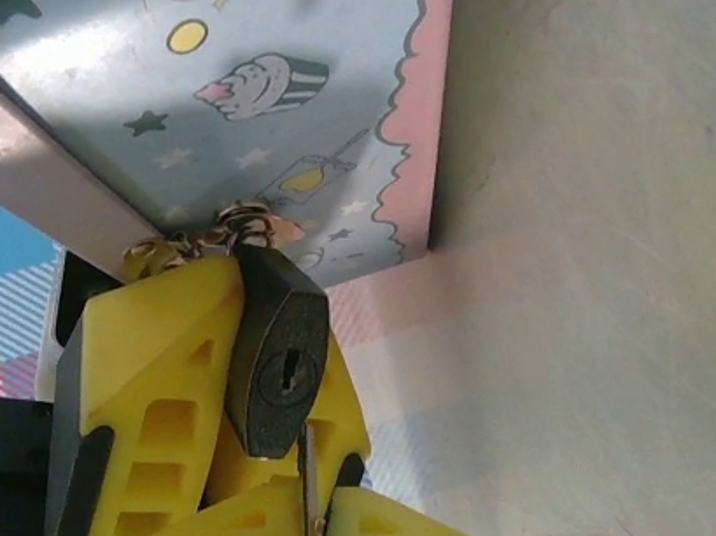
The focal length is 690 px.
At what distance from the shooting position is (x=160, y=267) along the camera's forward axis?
0.451 ft

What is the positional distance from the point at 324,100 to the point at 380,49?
1.3cm

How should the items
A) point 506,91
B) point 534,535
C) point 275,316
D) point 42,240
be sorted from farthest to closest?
1. point 42,240
2. point 534,535
3. point 506,91
4. point 275,316

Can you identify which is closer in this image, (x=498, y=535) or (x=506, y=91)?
(x=506, y=91)

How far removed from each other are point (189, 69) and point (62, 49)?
18 millimetres

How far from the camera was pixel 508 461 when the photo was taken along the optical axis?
0.672 feet

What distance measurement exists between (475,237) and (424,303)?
3.01 inches

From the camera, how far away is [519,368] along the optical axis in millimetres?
175

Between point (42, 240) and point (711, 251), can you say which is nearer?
point (711, 251)

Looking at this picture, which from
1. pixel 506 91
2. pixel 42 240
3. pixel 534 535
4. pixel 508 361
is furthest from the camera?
pixel 42 240

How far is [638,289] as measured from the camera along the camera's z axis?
0.366 feet

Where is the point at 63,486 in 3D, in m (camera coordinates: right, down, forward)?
(-0.054, 0.040, 0.123)

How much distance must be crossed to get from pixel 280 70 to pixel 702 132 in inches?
2.24

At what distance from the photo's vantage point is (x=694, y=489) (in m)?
0.112

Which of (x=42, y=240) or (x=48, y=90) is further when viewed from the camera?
(x=42, y=240)

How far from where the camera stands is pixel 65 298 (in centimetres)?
19.9

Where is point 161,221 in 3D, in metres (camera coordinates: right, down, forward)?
(-0.038, -0.009, 0.130)

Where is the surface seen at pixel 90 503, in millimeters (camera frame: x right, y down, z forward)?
(-49, 43, 121)

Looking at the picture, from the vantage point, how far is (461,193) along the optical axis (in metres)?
0.180

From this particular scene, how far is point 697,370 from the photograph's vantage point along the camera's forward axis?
0.337 feet

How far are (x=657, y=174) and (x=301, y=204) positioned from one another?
72 mm

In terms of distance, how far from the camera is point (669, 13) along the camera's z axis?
87mm

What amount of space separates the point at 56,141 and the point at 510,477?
0.163m
